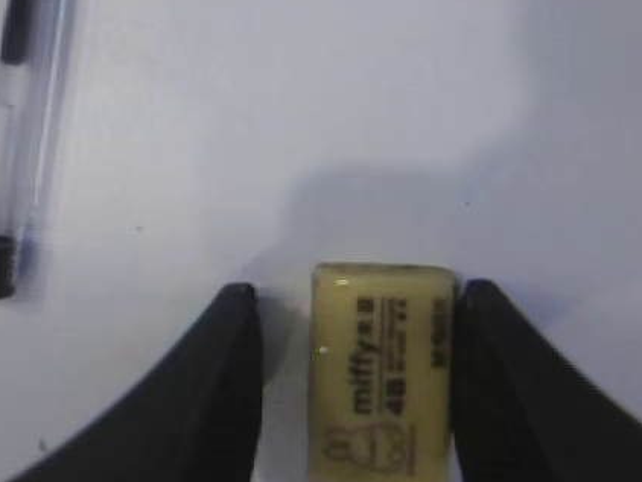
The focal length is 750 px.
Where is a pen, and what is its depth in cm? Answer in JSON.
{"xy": [31, 58], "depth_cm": 12.5}
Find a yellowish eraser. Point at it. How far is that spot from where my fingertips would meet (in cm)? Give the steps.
Where the fingertips would meet: at (354, 306), depth ≈ 12.1 cm
Yellowish eraser: at (381, 377), depth ≈ 11.3 cm
Ahead = object depth − fingertip depth = 11.3 − 12.1 = -0.8 cm
Right of the fingertips ≈ 0.4 cm
Down from the fingertips ≈ 0.9 cm
Total distance = √(ahead² + right² + down²) = √((-0.8)² + 0.4² + 0.9²) = 1.3 cm
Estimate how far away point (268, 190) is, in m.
0.125
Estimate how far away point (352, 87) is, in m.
0.124
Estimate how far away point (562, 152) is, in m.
0.124
